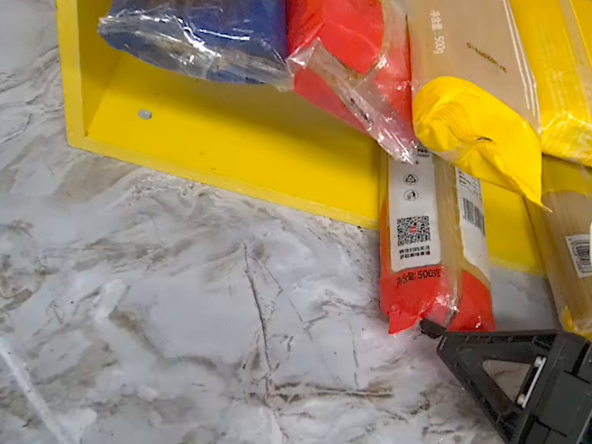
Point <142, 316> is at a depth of 35.0 cm.
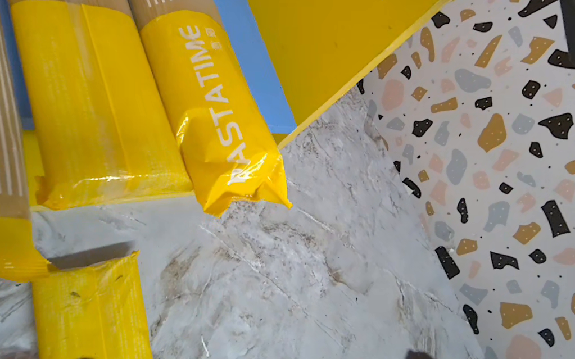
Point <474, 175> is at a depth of 72.1 cm.
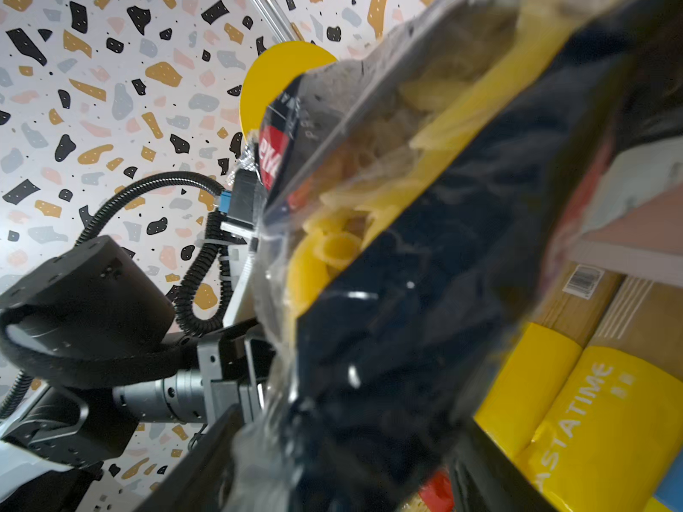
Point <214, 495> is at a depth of 7.5 cm.
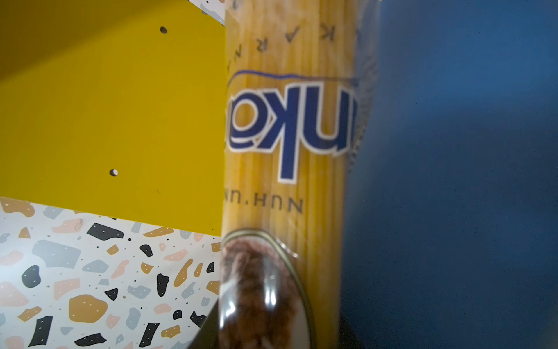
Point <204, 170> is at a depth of 20.2 cm.
